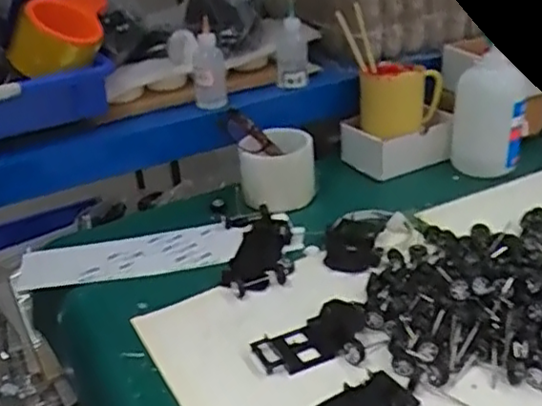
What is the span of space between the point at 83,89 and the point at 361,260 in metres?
0.35

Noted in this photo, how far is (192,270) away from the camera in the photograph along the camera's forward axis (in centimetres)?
65.7

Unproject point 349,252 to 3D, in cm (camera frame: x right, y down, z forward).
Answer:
(7.9, 5.0, 65.4)

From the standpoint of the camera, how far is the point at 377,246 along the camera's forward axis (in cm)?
65.9

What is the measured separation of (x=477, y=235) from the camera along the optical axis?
0.66 metres

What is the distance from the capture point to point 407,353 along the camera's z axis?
0.52 meters

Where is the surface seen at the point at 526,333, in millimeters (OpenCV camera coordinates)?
(199, 102, 511)

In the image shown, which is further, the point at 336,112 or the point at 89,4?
the point at 336,112

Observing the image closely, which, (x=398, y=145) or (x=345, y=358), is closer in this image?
(x=345, y=358)

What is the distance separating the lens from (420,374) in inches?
19.86

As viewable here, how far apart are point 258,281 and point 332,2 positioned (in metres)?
0.46

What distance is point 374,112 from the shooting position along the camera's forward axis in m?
0.83

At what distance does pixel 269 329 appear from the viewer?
561mm

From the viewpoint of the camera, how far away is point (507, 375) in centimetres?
50.0

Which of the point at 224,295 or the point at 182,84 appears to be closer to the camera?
the point at 224,295

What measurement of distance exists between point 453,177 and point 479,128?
72 mm

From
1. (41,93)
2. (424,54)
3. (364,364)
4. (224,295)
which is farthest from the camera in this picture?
(424,54)

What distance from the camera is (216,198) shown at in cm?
78.6

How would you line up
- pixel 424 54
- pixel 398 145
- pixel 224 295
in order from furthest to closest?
pixel 424 54, pixel 398 145, pixel 224 295

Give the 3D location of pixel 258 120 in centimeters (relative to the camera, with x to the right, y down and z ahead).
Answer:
(-1.6, -10.1, 79.1)

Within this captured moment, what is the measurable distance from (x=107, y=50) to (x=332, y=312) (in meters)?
0.45

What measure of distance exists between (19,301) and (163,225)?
1.123ft

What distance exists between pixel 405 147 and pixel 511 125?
12.6cm
